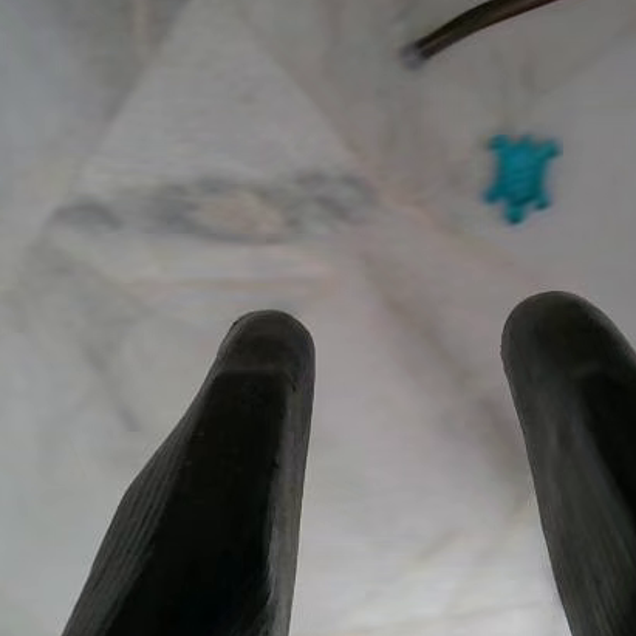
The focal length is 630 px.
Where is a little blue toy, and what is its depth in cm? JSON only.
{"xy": [525, 160], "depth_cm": 63.2}
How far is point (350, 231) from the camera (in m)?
0.67
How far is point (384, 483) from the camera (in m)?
0.65
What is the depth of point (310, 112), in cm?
68.6
